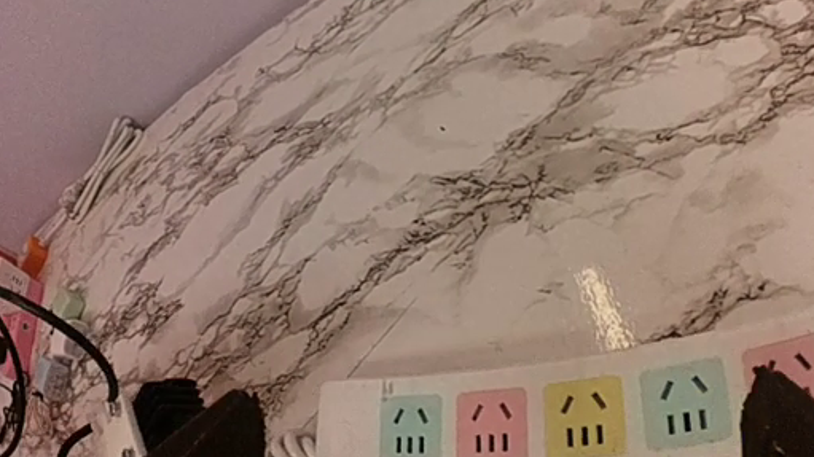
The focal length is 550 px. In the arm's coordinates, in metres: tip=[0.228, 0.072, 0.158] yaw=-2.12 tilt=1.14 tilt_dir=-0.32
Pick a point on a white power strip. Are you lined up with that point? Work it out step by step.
White power strip: at (615, 441)
Where the gripper would land if lowered vertically: (636, 454)
Error right in the picture ≈ -0.009 m
Error up in the picture ≈ 0.006 m
Picture right, in the arm's axes = (cos(yaw), sin(yaw)) = (cos(-2.12), sin(-2.12)) = (-0.522, -0.853)
Picture up, in the arm's axes = (-sin(yaw), cos(yaw)) = (0.853, -0.522)
Move = error right × picture right + error up × picture up = -0.009 × (-0.522, -0.853) + 0.006 × (0.853, -0.522) = (0.010, 0.005) m
New position = tip + move = (0.228, 0.072) + (0.010, 0.005) = (0.238, 0.077) m
Distance to move = √(0.010² + 0.005²) = 0.011 m
Lined up (within 0.02 m)? 0.011 < 0.02, so yes
